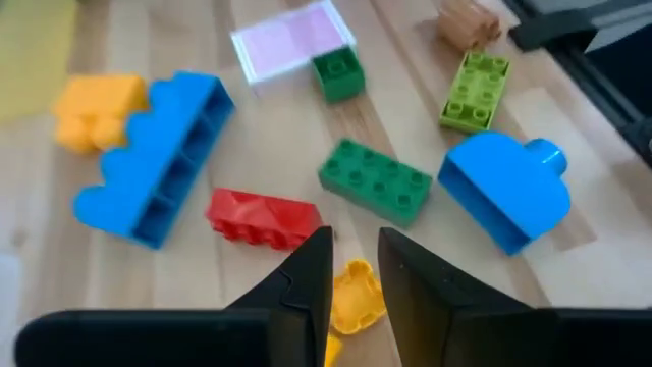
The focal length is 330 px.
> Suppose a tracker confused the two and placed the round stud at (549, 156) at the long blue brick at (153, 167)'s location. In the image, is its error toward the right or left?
left
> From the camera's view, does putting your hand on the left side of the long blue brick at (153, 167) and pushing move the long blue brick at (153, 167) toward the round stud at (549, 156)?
yes
